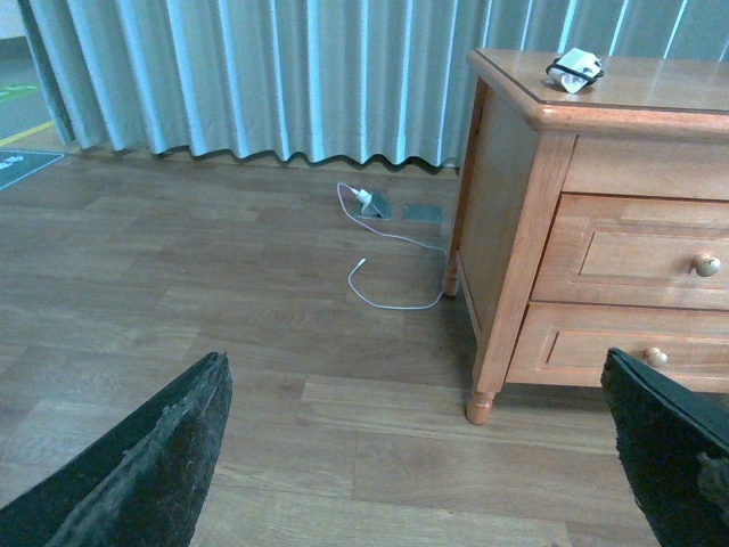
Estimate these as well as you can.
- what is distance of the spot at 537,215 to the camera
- Somewhere near 50.7 centimeters.
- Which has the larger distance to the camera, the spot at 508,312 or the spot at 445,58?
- The spot at 445,58 is the farther one.
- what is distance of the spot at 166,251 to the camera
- The depth is 114.6 centimeters.
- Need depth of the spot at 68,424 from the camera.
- Its depth is about 72.0 centimeters.
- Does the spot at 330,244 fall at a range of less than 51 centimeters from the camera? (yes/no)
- No.
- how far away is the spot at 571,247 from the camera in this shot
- 53.0 centimeters.
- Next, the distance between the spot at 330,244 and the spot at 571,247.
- 75.6 centimeters
